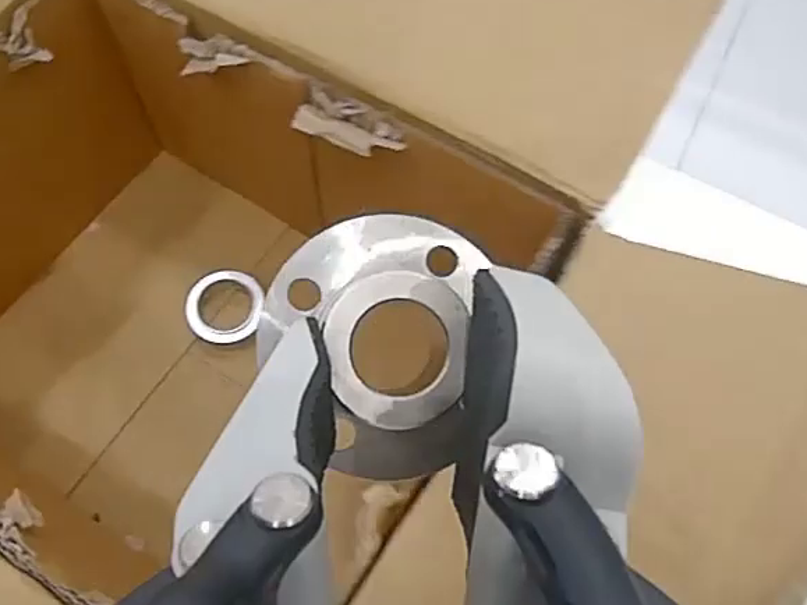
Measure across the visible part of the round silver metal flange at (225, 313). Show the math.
True span ≈ 5.1 cm
Opposite edges: (225, 269), (225, 345)
Span in the image = 345 − 269 = 76 px
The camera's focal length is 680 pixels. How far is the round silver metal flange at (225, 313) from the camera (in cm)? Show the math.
Depth = focal length × true span ÷ span in the image = 680 × 5.1 ÷ 76 = 45.6 cm
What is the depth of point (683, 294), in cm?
26.4
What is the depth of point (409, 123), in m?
0.31
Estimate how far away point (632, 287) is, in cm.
27.1
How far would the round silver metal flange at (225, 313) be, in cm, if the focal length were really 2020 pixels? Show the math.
Depth = focal length × true span ÷ span in the image = 2020 × 5.1 ÷ 76 = 135.6 cm
